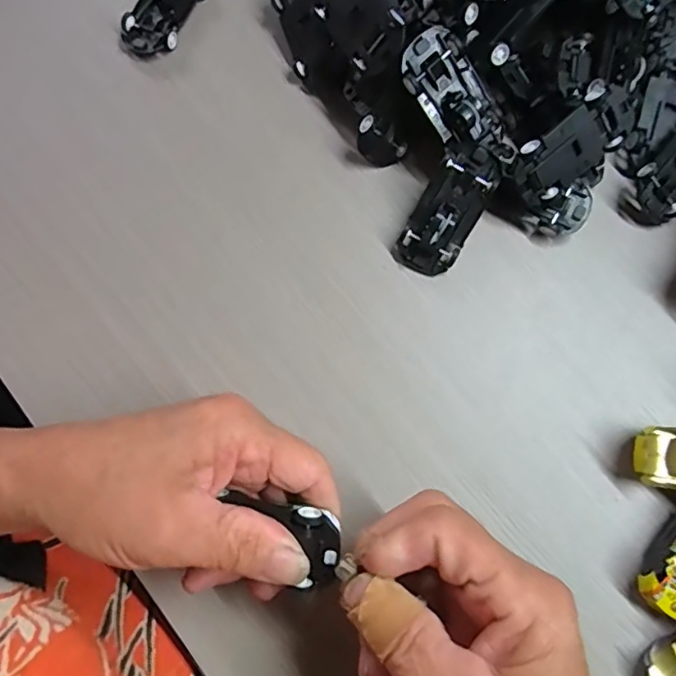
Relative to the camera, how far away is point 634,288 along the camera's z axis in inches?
11.11

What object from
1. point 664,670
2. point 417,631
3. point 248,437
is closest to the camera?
point 417,631

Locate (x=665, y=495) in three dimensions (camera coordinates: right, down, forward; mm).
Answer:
(154, 74, 261)

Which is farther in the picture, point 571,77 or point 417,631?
point 571,77

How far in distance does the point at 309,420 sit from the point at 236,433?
0.08 meters

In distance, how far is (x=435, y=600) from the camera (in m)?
0.21

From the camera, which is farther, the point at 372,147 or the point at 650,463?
the point at 372,147

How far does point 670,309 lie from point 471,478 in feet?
0.44

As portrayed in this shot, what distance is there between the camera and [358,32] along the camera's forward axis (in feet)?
0.88

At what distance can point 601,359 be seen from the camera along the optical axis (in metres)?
0.28

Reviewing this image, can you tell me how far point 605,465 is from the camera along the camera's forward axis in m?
0.27

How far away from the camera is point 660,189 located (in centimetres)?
28.1

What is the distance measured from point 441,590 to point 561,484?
0.290 ft

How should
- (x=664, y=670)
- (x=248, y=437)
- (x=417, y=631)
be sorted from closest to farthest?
1. (x=417, y=631)
2. (x=248, y=437)
3. (x=664, y=670)

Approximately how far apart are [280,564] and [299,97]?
23.9cm

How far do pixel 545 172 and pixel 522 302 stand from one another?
63 mm

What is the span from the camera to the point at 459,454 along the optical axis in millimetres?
266

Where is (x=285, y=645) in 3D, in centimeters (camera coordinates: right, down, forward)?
(-2.4, 13.9, 25.2)

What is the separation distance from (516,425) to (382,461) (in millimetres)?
67

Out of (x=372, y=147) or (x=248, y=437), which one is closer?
(x=248, y=437)

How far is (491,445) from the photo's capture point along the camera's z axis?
0.27 metres

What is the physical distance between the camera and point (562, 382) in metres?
0.27

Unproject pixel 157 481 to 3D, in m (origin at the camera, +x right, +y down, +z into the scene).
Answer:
(-0.062, 0.049, 0.190)
